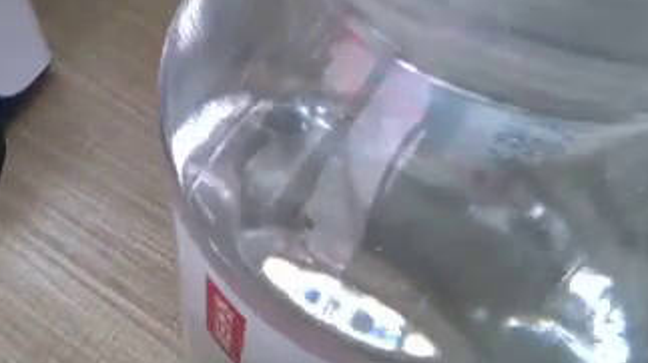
Out of the surface at (125, 131) and the surface at (65, 297), closest to the camera is the surface at (65, 297).
